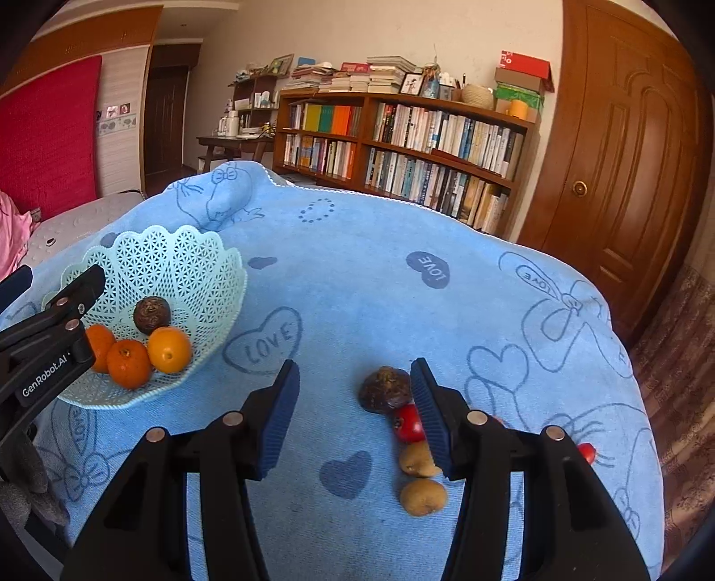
<question>What is the distance between the camera and pixel <182, 367>?
A: 0.508 meters
B: 0.172 meters
C: 0.296 meters
D: 0.873 meters</question>
<answer>B</answer>
<question>Work out which of pixel <462, 418> and pixel <482, 408> is closer to the camera.
A: pixel <462, 418>
B: pixel <482, 408></question>
<answer>A</answer>
<question>distance from camera to pixel <264, 318>?
A: 0.245 meters
B: 0.421 meters</question>
<answer>A</answer>
<question>What's the z-distance of pixel <336, 157> from the camera?
A: 1.507 meters
B: 2.244 meters</question>
<answer>A</answer>
